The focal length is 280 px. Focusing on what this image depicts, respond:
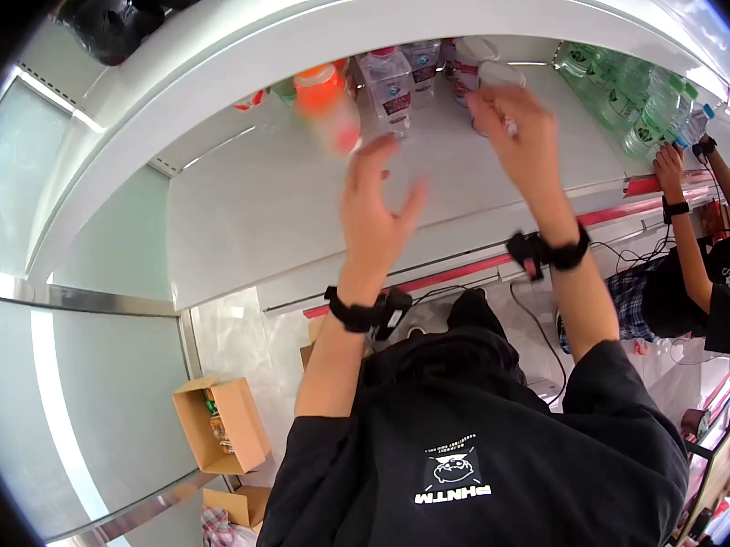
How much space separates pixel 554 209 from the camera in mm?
228

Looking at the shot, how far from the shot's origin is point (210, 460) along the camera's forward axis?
1359 millimetres

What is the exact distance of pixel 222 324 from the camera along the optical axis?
1764mm

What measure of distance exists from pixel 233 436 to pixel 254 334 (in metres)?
0.675

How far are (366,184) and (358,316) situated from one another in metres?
0.147

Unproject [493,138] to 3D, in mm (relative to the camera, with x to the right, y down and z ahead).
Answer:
(120, -130, 225)

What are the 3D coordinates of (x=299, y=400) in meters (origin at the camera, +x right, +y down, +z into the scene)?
(-0.089, 0.168, 0.341)

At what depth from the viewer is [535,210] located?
240 mm

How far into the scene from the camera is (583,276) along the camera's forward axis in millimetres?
254

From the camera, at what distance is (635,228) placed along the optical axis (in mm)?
1166

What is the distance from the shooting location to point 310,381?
33.9cm

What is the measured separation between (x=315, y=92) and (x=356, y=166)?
0.534 ft

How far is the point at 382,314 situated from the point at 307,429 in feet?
0.608

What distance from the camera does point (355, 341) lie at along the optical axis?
1.116ft

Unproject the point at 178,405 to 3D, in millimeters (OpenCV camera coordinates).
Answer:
(-1166, 790, 1303)

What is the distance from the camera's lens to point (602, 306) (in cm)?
25.5

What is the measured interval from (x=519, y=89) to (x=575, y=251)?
0.595 ft
